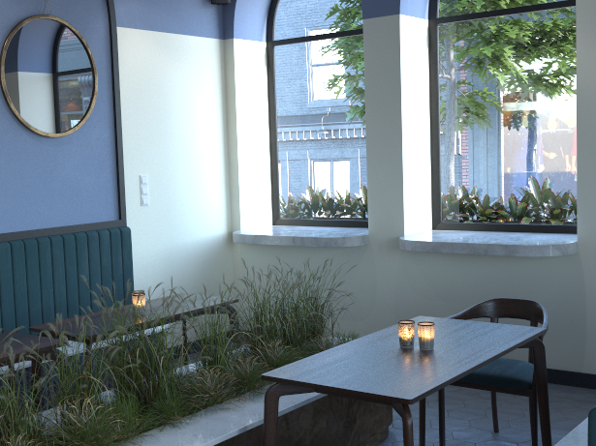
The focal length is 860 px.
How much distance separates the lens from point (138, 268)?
22.1 ft

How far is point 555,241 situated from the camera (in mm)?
5986

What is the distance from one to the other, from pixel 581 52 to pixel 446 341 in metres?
2.66

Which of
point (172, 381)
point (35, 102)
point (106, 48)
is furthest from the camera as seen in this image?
point (106, 48)

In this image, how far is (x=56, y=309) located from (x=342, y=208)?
8.97 feet

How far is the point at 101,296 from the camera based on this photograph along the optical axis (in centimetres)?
631

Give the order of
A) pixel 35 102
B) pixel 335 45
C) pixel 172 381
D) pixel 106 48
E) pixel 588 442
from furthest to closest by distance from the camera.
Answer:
1. pixel 335 45
2. pixel 106 48
3. pixel 35 102
4. pixel 172 381
5. pixel 588 442

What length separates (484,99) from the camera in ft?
22.1

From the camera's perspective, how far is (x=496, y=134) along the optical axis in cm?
672

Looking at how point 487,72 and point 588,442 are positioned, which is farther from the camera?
point 487,72

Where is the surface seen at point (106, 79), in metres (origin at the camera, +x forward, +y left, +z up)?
(6.40, 1.45, 1.08)

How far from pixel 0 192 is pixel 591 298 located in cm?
403

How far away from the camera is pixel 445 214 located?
7014mm

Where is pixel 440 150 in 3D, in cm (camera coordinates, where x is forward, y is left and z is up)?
(699, -114, 58)

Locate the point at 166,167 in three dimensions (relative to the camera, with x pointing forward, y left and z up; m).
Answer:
(6.96, 1.08, 0.45)

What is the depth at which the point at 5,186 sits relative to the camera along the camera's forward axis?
5678 millimetres

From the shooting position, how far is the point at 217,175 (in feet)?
24.6

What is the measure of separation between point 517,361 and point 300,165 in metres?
3.43

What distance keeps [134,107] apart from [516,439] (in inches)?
146

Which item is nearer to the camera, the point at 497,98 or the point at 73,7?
the point at 73,7

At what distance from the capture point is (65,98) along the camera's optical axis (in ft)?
19.9

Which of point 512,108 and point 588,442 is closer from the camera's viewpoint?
point 588,442

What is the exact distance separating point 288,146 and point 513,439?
370 cm
